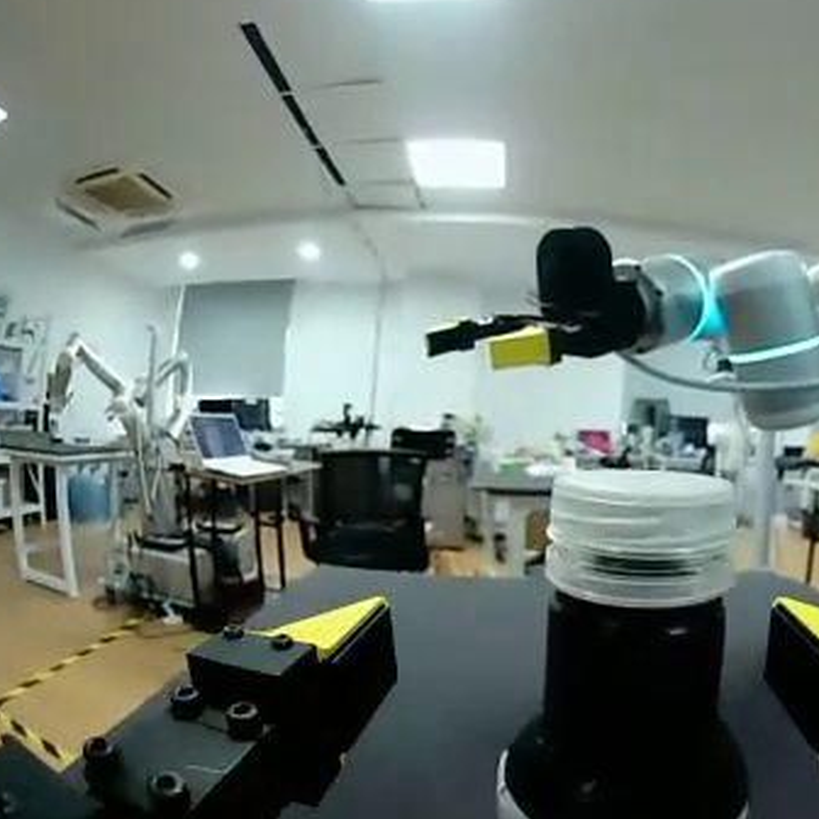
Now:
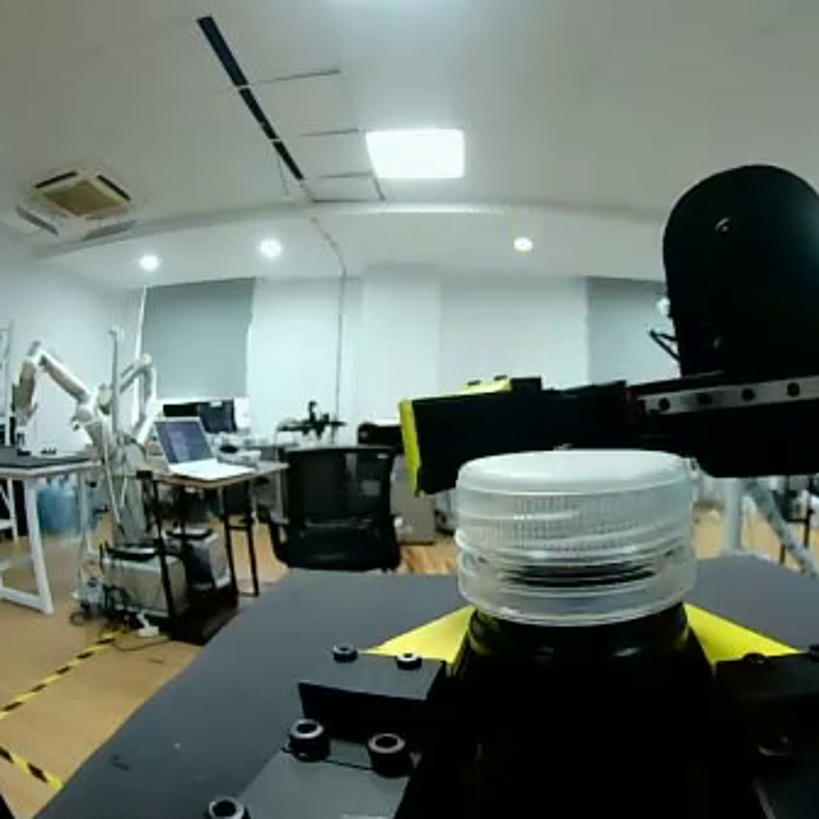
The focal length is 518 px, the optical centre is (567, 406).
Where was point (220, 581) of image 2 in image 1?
[247, 575]
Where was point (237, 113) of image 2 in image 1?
[280, 118]
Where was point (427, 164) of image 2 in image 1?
[468, 174]
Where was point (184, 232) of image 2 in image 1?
[223, 232]
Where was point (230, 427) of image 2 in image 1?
[264, 426]
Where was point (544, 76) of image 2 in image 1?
[584, 91]
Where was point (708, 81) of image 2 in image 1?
[745, 98]
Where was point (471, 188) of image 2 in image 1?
[512, 199]
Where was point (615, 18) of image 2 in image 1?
[654, 34]
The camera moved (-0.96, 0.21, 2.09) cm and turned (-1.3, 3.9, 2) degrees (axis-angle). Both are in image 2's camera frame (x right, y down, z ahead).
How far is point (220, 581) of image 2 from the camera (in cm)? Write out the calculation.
In image 1: (247, 575)
Lens distortion: too large to triangulate
Estimated depth ~ 173.0 cm
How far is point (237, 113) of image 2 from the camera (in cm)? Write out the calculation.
In image 1: (280, 118)
Lens distortion: too large to triangulate
Estimated depth ~ 161.8 cm
